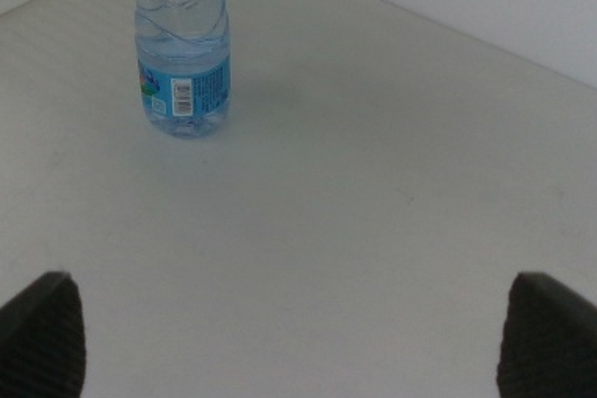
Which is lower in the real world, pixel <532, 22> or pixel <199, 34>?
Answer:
pixel <532, 22>
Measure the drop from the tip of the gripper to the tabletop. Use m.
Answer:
0.258 m
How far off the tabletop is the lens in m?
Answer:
0.361 m
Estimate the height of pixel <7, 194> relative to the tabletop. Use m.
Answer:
0.000 m
